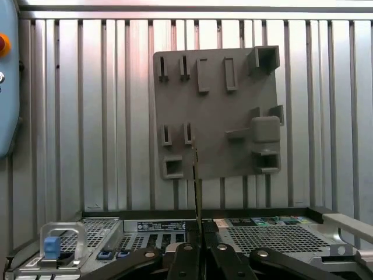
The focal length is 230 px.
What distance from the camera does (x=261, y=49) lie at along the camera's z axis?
358 mm

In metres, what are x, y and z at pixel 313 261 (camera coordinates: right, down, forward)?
(0.135, 0.124, 0.241)

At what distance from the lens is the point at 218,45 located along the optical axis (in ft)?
1.328

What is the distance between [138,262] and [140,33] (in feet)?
1.268

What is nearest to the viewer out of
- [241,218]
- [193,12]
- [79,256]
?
[79,256]

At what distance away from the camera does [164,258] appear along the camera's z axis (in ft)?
0.346

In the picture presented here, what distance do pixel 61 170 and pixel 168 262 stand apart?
1.133ft

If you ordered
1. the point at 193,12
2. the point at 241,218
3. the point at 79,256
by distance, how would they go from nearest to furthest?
the point at 79,256, the point at 241,218, the point at 193,12

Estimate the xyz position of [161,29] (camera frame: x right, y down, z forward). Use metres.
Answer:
(-0.042, -0.196, 0.396)

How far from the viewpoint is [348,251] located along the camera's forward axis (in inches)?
9.65

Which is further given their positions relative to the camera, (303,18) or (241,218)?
(303,18)

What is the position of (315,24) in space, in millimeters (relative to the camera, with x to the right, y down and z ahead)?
(230, -211, 404)

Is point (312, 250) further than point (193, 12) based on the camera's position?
No

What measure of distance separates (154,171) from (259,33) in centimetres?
30.2

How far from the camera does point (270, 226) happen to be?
0.338m

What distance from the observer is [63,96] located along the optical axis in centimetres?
38.7

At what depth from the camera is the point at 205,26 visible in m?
0.398

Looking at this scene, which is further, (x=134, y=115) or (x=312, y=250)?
(x=134, y=115)

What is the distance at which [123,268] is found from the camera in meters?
0.091

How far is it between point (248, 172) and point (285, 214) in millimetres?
90

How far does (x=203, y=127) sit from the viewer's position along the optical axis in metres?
0.388

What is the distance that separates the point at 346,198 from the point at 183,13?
1.411 ft

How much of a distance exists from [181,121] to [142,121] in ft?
0.220
